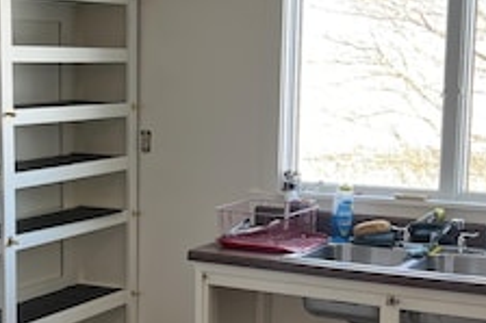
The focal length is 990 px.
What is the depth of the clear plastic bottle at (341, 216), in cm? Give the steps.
Edge pixels: (343, 184), (341, 242)
Physical span ≈ 21.6 cm
Span in the image = √((343 − 341)² + (242 − 184)²) = 58 px
Distance from the camera = focal length × physical span / span in the image = 990 × 21.6 / 58 = 368.7 cm
